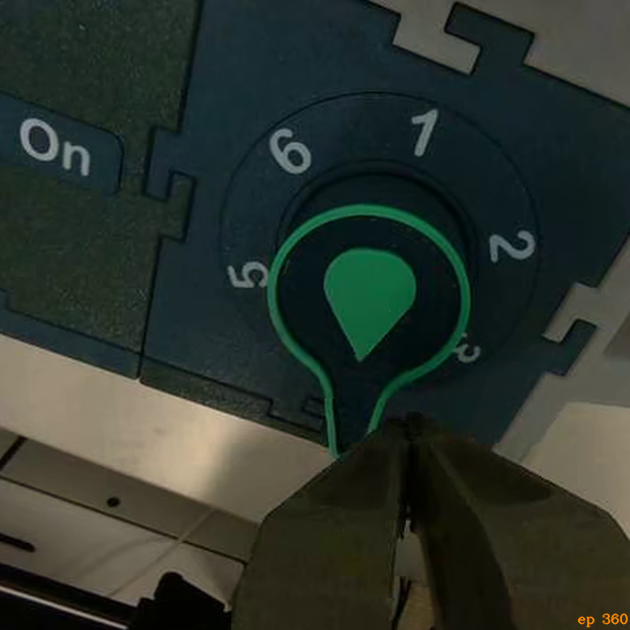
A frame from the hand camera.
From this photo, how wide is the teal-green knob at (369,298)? Around 4 cm
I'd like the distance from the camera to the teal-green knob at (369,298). Around 12 cm
